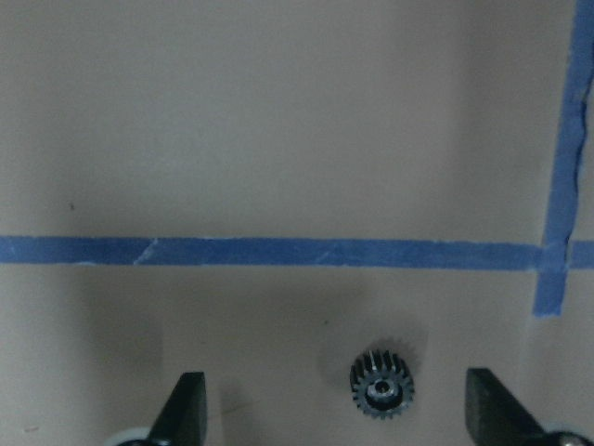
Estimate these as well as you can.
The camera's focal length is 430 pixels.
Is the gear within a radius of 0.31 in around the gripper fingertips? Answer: No
